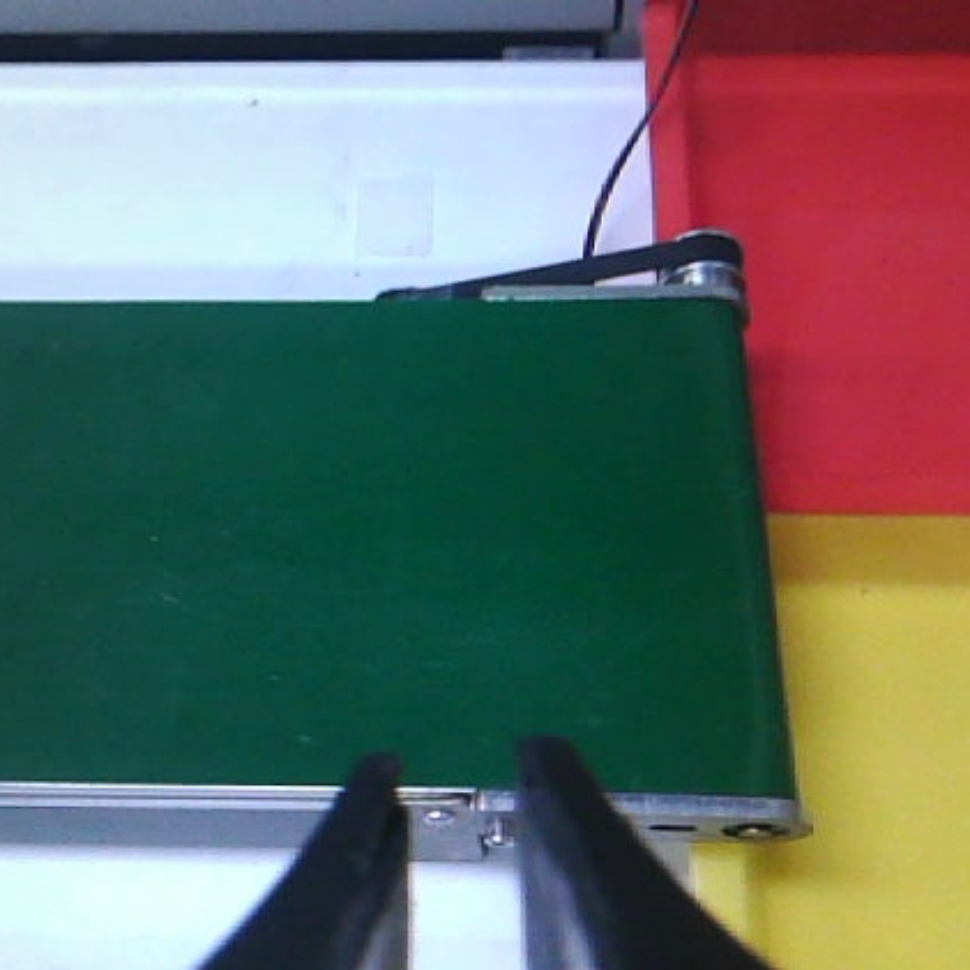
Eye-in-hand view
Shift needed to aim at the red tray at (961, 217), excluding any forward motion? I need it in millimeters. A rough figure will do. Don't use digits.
Right one hundred eighty-eight millimetres; up twenty-eight millimetres
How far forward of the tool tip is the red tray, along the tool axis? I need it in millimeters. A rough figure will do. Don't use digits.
Three hundred fifty millimetres
